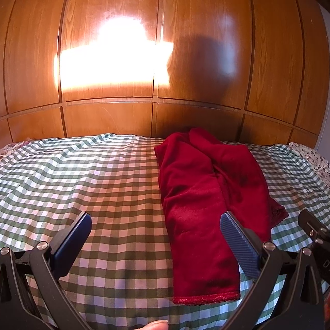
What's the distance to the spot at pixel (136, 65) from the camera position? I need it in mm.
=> I'd estimate 490 millimeters.
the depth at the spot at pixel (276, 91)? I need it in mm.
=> I'd estimate 545 millimeters.
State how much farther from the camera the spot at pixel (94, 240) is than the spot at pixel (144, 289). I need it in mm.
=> Estimated 52 millimeters.
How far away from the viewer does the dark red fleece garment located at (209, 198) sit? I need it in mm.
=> Roughly 227 millimeters from the viewpoint.
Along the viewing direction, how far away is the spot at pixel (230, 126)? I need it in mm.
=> Its depth is about 641 millimeters.
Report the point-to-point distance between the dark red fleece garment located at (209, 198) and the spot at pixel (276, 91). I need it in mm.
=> The distance is about 698 millimeters.
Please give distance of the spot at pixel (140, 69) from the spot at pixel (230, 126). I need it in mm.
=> Best guess: 444 millimeters.
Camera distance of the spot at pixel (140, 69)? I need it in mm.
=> About 502 millimeters from the camera.
